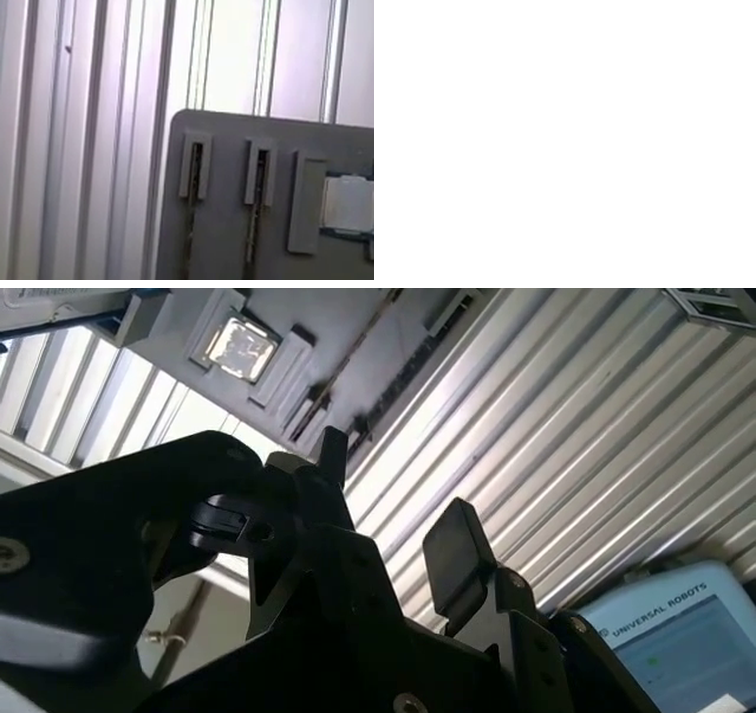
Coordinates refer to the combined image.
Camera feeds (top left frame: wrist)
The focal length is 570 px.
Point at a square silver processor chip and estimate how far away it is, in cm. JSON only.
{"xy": [356, 205], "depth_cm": 32.1}
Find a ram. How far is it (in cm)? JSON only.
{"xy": [250, 266], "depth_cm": 32.8}
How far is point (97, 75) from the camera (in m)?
0.333
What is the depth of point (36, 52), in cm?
33.2
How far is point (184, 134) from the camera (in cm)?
32.1
